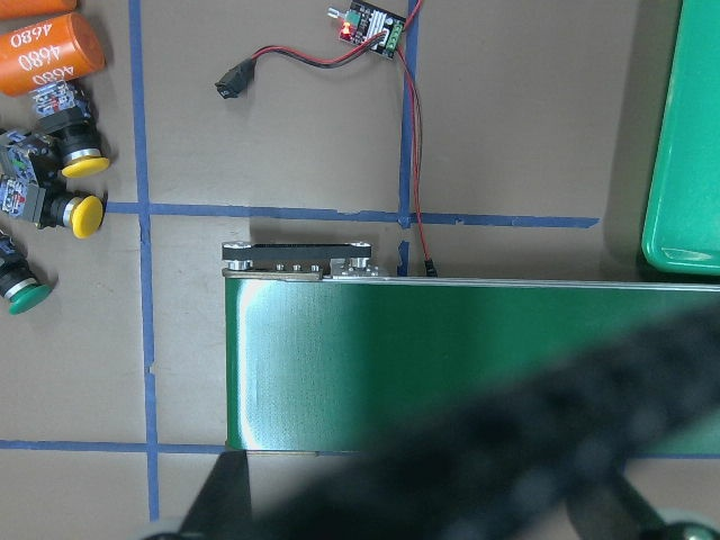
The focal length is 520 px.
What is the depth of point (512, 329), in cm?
43.1
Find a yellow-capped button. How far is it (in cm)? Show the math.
Pixel: (86, 218)
Opposite edges: (73, 231), (101, 202)
Apparent size = sqrt((101 - 73)**2 + (231 - 202)**2) = 40 px
Physical size ~ 3.6 cm
Distance from the camera = focal length * physical size / apparent size = 520 * 3.6 / 40 = 46.8 cm
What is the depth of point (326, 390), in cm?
43.7
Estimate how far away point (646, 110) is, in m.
0.477
